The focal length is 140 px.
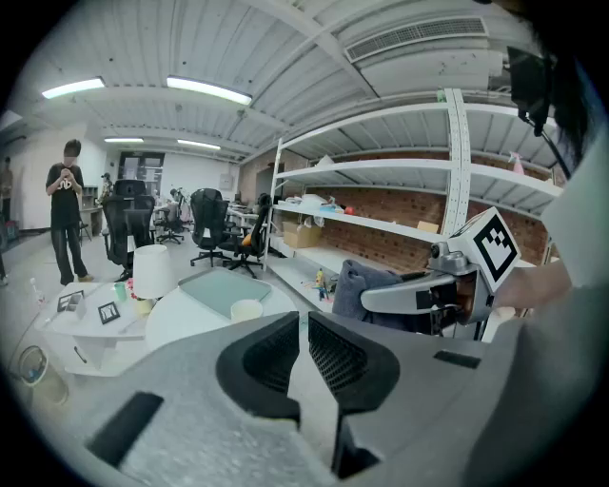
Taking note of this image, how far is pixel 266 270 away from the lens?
219.3 cm

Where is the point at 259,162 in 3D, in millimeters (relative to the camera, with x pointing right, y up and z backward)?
(-1360, 2445, -3930)

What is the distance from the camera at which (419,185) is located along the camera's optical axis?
1.065 metres

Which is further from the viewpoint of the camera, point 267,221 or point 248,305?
point 267,221

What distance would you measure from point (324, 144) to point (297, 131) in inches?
54.63

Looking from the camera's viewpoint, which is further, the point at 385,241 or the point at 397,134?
the point at 385,241

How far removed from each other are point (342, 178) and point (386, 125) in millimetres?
695

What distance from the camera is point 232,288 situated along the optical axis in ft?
1.779

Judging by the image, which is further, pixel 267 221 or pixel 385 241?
pixel 267 221

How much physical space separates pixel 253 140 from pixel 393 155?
4089 mm

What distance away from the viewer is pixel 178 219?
95.76 inches

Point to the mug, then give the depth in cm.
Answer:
(246, 309), 36.0 cm

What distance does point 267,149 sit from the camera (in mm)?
3506

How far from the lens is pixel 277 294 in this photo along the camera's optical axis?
0.564 metres

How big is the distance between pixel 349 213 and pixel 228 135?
4350 millimetres

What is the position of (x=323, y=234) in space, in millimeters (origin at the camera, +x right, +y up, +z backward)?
(280, 121, -2117)

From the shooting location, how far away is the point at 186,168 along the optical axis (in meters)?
3.858

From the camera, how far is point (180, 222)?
8.237 feet
